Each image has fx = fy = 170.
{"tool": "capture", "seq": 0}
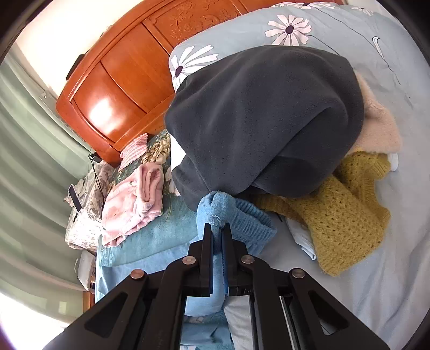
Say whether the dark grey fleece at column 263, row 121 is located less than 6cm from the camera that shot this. No
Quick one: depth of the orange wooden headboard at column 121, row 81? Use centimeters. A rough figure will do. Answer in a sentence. I'd say 54cm.
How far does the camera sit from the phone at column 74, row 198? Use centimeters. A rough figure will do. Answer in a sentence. That's 69cm.
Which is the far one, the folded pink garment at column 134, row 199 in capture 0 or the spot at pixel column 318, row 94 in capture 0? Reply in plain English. Farther: the folded pink garment at column 134, row 199 in capture 0
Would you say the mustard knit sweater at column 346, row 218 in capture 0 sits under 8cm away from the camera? No
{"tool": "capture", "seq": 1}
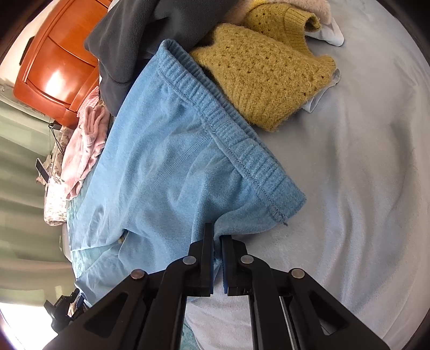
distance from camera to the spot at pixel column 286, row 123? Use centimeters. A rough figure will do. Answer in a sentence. Its depth is about 14cm.
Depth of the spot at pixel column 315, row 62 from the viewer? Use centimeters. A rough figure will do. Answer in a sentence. It's 9cm away.
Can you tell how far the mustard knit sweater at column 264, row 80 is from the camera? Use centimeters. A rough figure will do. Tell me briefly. Depth: 11cm.
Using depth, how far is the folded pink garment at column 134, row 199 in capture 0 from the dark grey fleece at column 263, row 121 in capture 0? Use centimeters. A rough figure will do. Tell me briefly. Roughly 43cm.
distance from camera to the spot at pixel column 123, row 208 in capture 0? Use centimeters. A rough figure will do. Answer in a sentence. Its depth is about 46cm.
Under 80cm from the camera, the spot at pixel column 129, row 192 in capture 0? Yes
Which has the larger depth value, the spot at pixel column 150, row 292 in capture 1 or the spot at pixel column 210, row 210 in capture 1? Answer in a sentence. The spot at pixel column 210, row 210 in capture 1 sits farther back.
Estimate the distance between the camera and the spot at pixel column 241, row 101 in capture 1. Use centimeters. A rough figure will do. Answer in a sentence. Its depth is about 12cm.
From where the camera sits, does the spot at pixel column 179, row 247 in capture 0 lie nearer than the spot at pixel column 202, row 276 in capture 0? No
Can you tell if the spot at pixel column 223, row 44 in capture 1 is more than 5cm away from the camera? Yes
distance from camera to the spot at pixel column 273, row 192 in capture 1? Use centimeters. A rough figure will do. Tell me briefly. Roughly 10cm from the viewpoint.
